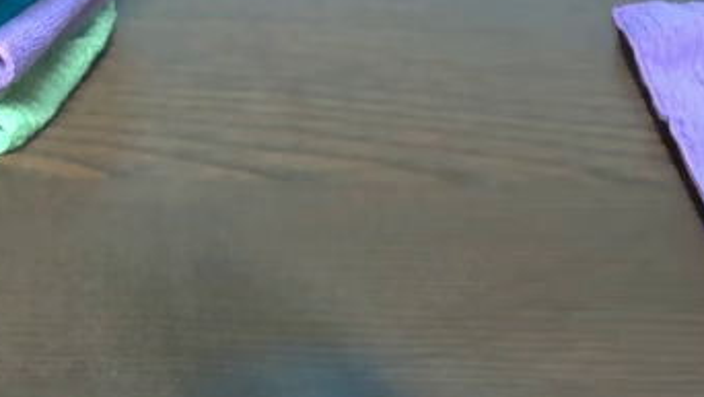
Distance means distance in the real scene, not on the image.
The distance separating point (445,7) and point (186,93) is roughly 19.8 cm.
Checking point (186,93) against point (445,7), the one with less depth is point (186,93).
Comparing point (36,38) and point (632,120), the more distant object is point (632,120).
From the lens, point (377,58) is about 40.7 cm away.
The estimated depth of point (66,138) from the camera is 31.3 cm.
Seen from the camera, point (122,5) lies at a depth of 40.7 cm.
